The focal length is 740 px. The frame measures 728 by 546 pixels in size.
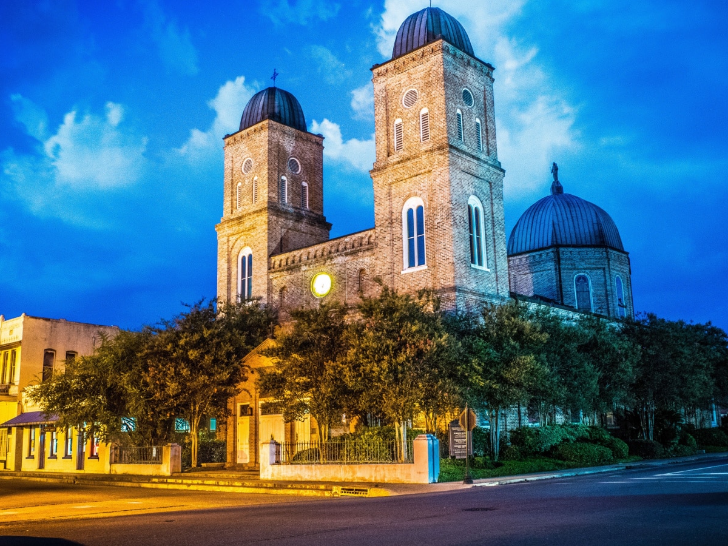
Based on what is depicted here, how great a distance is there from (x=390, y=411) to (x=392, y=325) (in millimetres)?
2867

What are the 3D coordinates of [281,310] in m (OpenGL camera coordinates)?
(-4.84, -2.22, -43.08)

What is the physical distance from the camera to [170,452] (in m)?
29.8

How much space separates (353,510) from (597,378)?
62.6 feet

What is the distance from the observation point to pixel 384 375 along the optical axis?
24.2 m

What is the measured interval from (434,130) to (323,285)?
10.6 meters

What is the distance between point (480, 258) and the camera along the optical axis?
120 ft

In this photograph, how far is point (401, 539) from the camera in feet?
33.5

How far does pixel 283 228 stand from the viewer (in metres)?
45.7

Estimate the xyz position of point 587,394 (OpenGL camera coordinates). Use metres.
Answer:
(9.35, -5.06, -30.60)

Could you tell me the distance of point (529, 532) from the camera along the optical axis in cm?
1025

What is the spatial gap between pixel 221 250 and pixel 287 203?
5.48 meters

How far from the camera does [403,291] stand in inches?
1399

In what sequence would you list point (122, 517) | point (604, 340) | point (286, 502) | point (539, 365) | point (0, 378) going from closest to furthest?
1. point (122, 517)
2. point (286, 502)
3. point (539, 365)
4. point (604, 340)
5. point (0, 378)

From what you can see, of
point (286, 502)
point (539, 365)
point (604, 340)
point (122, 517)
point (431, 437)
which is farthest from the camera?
point (604, 340)

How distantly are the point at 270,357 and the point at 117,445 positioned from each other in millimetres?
9024

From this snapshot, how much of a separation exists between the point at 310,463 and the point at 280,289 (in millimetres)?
19623

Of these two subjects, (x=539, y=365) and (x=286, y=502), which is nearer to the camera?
(x=286, y=502)

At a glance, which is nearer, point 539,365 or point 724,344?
point 539,365

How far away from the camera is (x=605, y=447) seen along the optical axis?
31022 millimetres

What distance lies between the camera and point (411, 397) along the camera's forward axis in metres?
24.2

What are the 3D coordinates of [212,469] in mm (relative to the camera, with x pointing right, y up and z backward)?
(-6603, -8593, -32197)

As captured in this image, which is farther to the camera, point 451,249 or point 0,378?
point 0,378
